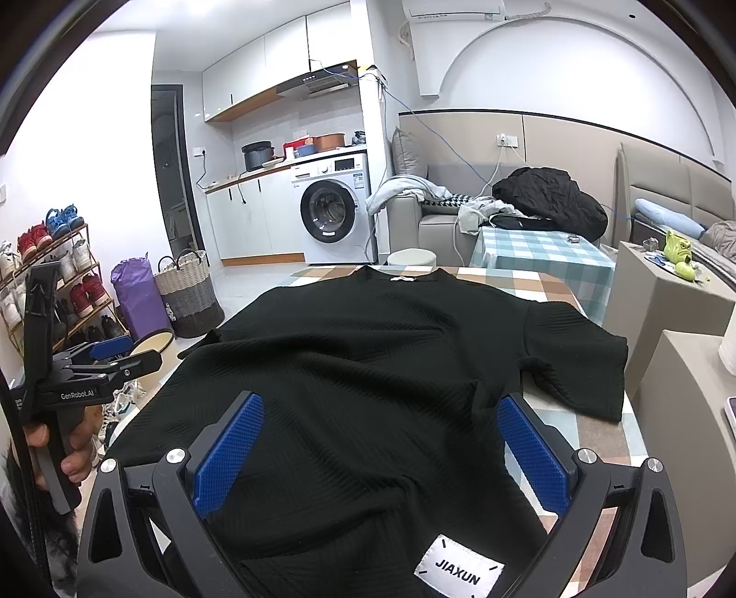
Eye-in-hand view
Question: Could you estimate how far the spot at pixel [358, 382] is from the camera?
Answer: about 0.33m

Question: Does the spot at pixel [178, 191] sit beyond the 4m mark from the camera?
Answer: no

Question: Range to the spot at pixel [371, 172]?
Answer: about 1.98m

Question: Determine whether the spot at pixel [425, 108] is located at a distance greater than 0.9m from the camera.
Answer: yes

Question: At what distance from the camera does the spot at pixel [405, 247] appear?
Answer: about 1.90m

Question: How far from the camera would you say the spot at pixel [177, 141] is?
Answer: about 2.28m

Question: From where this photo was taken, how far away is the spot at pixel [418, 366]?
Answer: about 0.35m

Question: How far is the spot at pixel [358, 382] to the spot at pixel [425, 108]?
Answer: about 2.88m

